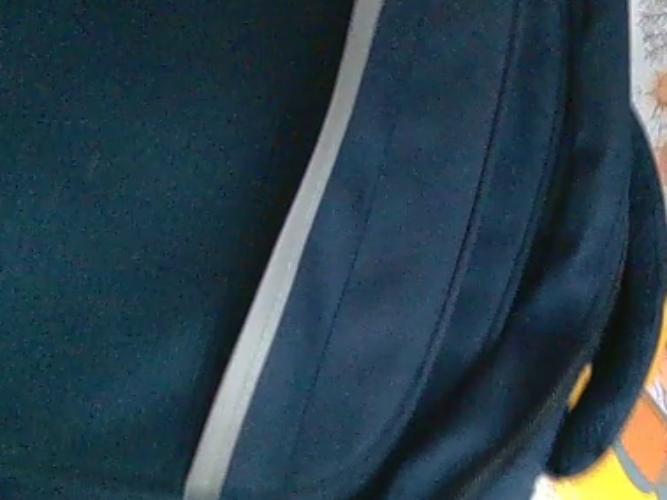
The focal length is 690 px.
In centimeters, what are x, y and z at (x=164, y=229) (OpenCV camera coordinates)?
(-4.6, -0.5, 19.3)

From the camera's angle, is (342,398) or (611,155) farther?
(611,155)

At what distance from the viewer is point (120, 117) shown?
0.195 m

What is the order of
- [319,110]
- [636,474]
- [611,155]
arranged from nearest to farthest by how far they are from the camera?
[319,110] < [611,155] < [636,474]

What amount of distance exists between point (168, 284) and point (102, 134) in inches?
1.72

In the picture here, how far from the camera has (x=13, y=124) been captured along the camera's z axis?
0.189 m

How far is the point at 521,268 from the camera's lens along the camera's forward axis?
235mm

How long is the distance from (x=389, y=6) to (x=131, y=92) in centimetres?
7.9

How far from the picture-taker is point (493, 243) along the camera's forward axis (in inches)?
9.20

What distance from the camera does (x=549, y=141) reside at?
0.239 m

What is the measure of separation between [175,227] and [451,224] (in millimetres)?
83

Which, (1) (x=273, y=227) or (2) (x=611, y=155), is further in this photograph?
(2) (x=611, y=155)

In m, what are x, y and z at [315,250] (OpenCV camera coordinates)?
(-0.005, 0.000, 0.197)

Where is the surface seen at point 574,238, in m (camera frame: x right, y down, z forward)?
(0.082, -0.004, 0.229)

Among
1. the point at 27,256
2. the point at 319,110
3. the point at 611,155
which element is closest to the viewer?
the point at 27,256

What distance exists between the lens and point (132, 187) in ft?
0.634

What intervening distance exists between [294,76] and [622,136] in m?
0.117

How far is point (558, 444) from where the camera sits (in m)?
0.227

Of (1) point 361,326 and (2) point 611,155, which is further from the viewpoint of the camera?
(2) point 611,155

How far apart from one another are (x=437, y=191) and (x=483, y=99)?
0.116 ft

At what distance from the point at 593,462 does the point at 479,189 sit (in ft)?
0.337

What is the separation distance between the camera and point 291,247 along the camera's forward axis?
0.192m

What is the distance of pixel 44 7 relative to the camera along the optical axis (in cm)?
19.5
